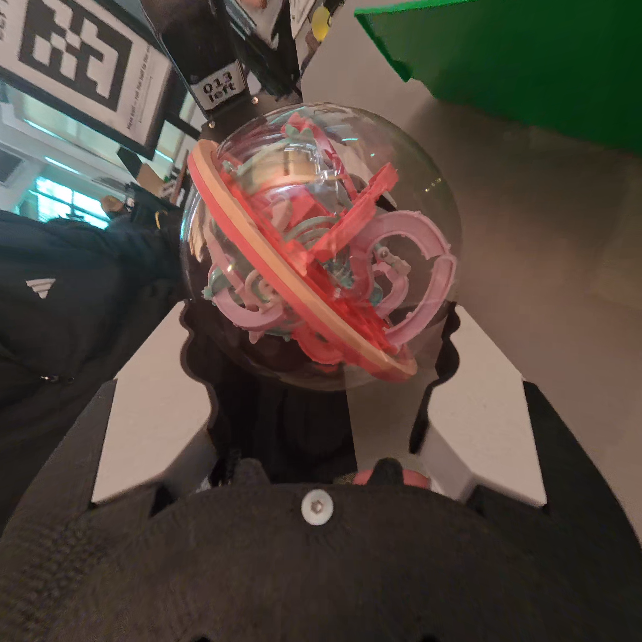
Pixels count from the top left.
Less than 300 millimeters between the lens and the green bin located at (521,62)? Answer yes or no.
yes

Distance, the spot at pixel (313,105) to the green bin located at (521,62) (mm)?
around 100 millimeters

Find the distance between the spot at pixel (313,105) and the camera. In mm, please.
around 121 millimeters

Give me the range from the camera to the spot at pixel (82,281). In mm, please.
around 327 millimeters

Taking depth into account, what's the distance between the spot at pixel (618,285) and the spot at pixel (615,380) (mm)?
around 45 millimeters

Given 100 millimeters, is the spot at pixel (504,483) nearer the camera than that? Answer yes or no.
yes

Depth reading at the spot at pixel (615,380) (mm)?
around 119 millimeters

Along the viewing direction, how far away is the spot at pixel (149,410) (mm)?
around 72 millimeters

